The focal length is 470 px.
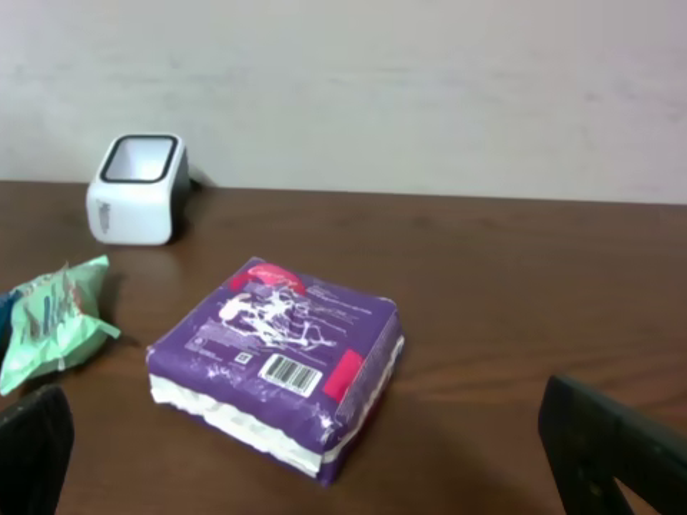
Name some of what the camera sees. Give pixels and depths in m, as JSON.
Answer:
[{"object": "barcode", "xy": [291, 374], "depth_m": 0.251}]

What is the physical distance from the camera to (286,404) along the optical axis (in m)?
0.24

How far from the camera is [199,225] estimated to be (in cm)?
52.5

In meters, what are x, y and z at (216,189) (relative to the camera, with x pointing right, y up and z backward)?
(-0.171, 0.091, -0.610)

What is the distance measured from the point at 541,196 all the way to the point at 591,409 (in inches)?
22.72

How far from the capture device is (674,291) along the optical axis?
0.45 meters

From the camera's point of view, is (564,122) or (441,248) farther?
(564,122)

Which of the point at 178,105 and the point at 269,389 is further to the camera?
the point at 178,105

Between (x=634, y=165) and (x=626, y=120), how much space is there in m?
0.06

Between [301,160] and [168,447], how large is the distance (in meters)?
0.40

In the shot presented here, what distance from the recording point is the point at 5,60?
528 mm

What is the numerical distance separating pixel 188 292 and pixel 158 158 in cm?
16.8

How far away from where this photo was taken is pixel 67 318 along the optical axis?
31.0cm

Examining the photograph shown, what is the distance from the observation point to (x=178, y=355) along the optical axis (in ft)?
0.87

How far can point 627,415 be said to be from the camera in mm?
78

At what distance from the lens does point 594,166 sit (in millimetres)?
590

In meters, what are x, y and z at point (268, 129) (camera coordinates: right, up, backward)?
(-0.094, 0.160, -0.571)

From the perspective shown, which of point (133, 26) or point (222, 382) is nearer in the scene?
point (222, 382)
